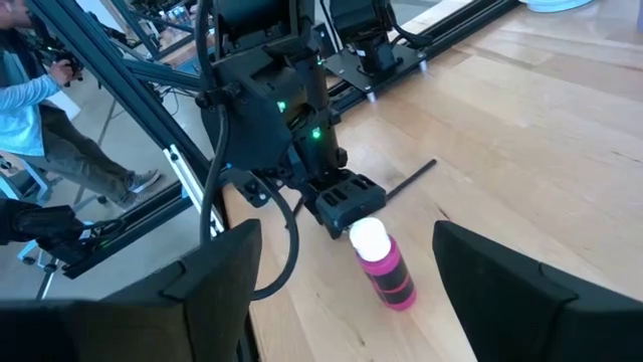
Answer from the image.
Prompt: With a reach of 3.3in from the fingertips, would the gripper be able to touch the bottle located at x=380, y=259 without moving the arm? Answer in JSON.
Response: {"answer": false}

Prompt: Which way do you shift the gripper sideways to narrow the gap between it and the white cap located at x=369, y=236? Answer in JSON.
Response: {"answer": "right"}

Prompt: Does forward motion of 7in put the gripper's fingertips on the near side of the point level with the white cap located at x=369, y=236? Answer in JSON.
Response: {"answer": false}

